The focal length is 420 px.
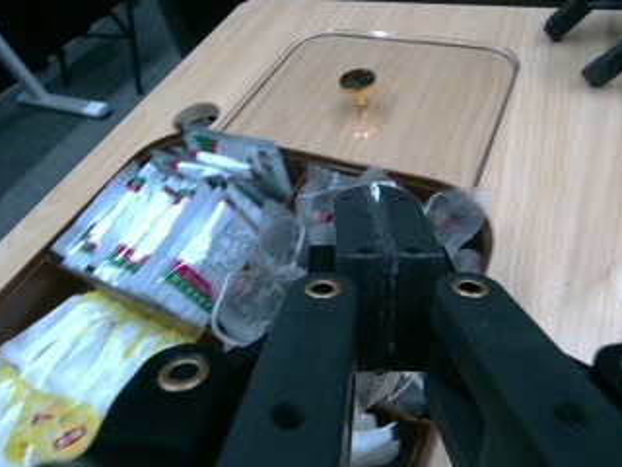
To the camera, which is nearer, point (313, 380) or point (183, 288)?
point (313, 380)

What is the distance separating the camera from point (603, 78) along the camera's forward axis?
0.337 metres

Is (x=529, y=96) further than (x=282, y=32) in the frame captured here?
No

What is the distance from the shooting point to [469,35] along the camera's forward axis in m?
0.435

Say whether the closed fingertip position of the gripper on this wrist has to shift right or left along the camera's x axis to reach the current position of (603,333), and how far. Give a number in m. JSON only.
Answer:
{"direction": "right", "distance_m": 0.156}

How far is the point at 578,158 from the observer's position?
0.309 m

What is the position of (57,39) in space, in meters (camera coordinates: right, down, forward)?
(-1.131, -0.866, 1.972)

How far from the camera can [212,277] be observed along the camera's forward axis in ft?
0.818

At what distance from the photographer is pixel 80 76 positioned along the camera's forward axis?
2.008 m

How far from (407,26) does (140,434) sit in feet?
1.666

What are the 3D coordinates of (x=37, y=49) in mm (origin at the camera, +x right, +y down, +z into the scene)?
(-1190, -805, 1935)

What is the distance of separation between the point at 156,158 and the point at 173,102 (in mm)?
199

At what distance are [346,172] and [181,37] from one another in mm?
1511

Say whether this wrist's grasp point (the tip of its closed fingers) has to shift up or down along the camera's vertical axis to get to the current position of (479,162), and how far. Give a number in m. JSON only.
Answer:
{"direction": "up", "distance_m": 0.052}

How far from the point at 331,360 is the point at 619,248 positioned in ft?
0.918

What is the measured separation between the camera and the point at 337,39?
0.481 m

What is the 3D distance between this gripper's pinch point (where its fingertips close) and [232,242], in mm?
163

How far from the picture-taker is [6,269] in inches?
14.36

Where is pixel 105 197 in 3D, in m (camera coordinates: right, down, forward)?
(-0.140, -0.025, 0.301)

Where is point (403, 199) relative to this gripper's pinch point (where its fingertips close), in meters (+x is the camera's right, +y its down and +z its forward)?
(0.015, -0.006, 0.018)

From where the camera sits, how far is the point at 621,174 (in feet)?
0.956

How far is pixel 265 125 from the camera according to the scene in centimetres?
41.2

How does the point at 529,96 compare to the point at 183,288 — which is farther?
the point at 529,96

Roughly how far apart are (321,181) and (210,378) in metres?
0.210

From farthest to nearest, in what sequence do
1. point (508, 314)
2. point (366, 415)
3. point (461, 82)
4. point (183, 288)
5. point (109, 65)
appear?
point (109, 65)
point (461, 82)
point (183, 288)
point (366, 415)
point (508, 314)

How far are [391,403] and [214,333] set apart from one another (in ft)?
0.297

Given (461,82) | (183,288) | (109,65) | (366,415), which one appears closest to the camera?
(366,415)
